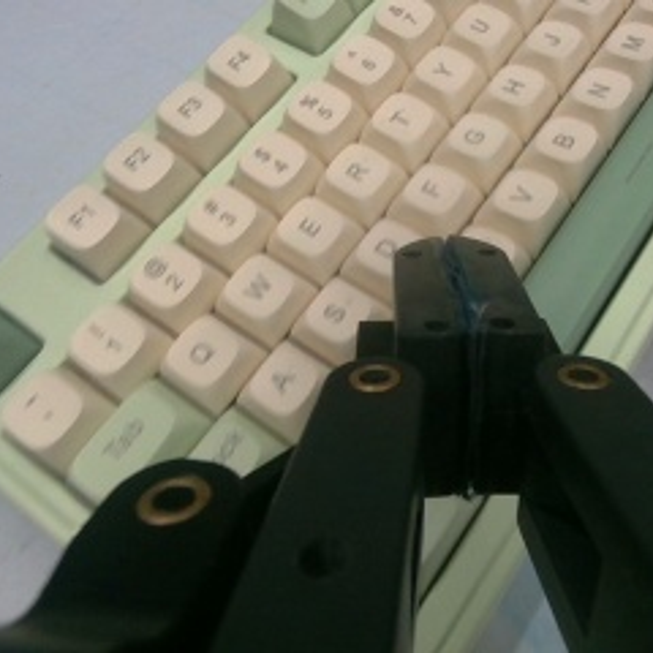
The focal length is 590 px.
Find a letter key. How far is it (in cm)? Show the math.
Pixel: (363, 186)
Edge pixels: (333, 164), (388, 199)
Span in pixels = sqrt((388 - 333)^2 + (199 - 164)^2) = 65 px
Physical span ≈ 1.6 cm
Distance from the camera = focal length * physical span / span in pixels = 590 * 1.6 / 65 = 14.5 cm
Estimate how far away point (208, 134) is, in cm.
14.8
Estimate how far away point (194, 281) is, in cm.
13.2
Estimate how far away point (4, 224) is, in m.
0.191
